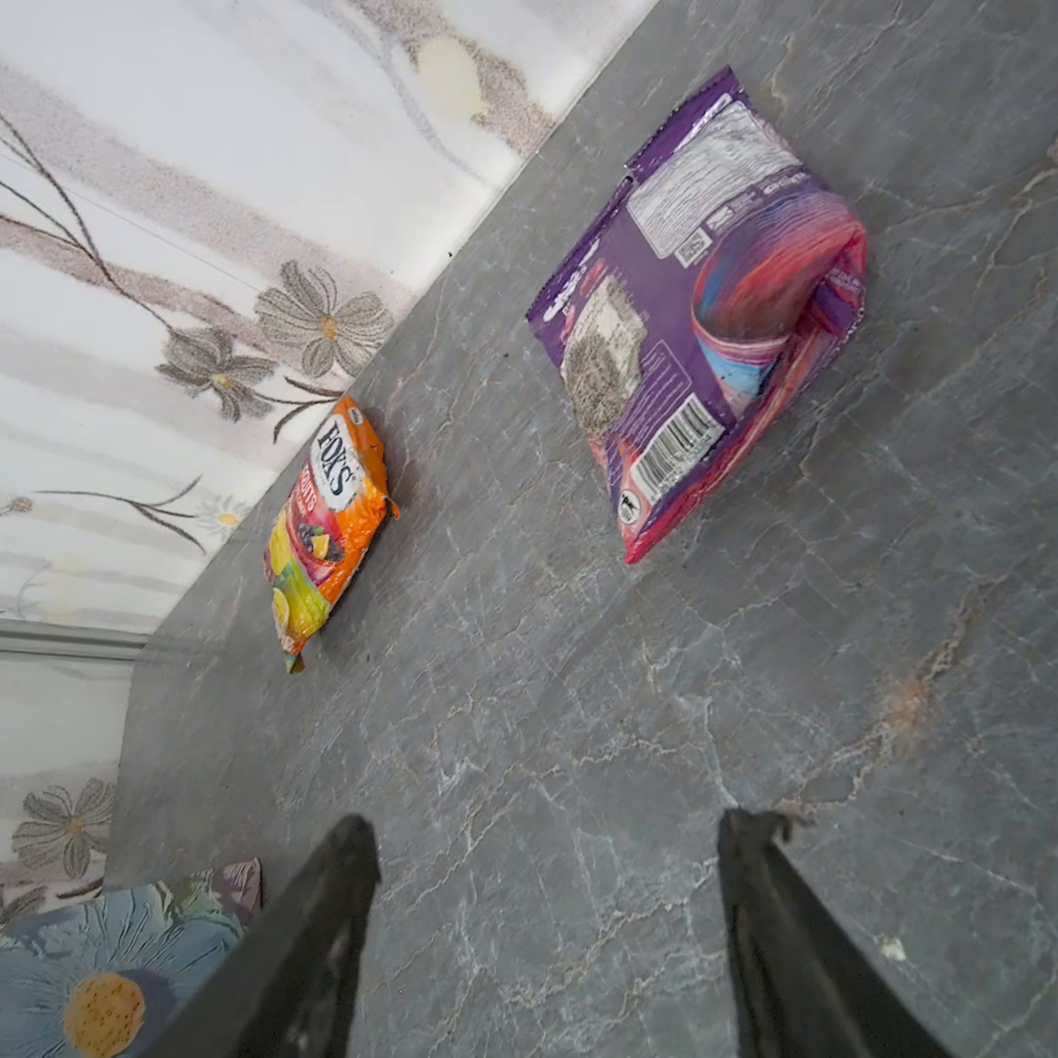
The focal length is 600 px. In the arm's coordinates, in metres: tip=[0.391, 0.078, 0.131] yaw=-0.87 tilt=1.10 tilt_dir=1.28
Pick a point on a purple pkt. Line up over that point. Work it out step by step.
Purple pkt: pixel (696, 310)
Going straight down, the gripper lands at: (843, 817)
Gap right in the picture: about -0.006 m
Gap up in the picture: about 0.149 m
Picture right, in the arm's axes = (cos(yaw), sin(yaw)) = (cos(-0.87), sin(-0.87)) = (0.645, -0.764)
Picture up, in the arm's axes = (-sin(yaw), cos(yaw)) = (0.764, 0.645)
Move = gap right * picture right + gap up * picture up = -0.006 * (0.645, -0.764) + 0.149 * (0.764, 0.645) = (0.110, 0.101) m
Goal = tip + move = (0.391, 0.078) + (0.110, 0.101) = (0.501, 0.179) m
Length of the move = sqrt(0.110^2 + 0.101^2) = 0.149 m
Lined up before moving (within 0.02 m)? 0.149 >= 0.02, so no
